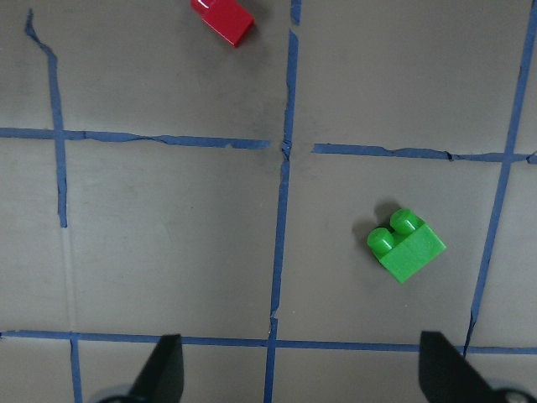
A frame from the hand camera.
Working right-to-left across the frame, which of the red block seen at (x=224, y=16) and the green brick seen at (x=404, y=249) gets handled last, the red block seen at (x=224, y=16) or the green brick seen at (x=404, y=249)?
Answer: The red block
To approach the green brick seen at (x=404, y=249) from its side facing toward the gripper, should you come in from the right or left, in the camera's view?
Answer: Left
